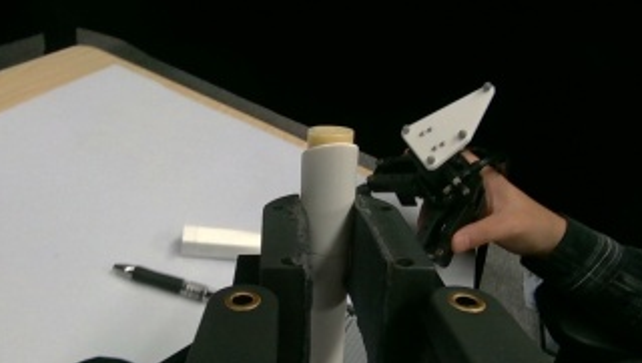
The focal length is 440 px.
Between point 89,29 and point 406,185, which is nearer the lens? point 406,185
Estimate the real-world distance between point 488,345 and point 412,197. Give it in m. Just the number. 0.393
Depth of point 121,153 from the viewer, in m? Just the number. 0.430
Which one is more in the foreground, point 600,303 or point 488,345? point 488,345
please estimate depth for point 412,197
Give it in m. Just the number. 0.448
Depth of point 229,215 from the viewer, in m? Just the number. 0.408
Calculate the distance from point 121,153 to point 406,185. Give it in m. Just the number. 0.288
